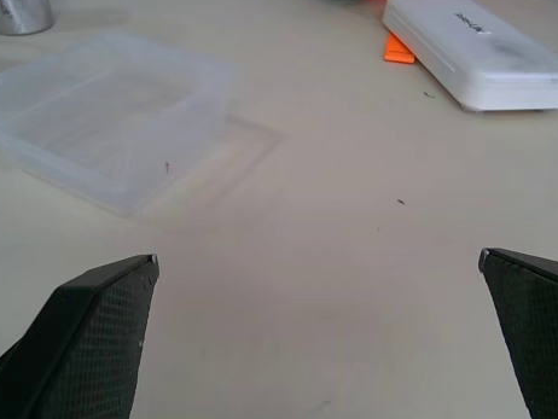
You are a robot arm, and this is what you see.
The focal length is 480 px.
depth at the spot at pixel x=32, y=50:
38.8 centimeters
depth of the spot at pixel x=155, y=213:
25.6 centimeters
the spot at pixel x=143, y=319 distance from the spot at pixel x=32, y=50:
37.4 centimeters
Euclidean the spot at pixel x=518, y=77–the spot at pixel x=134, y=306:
34.5 centimeters
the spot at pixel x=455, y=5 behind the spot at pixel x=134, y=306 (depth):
35.4 centimeters
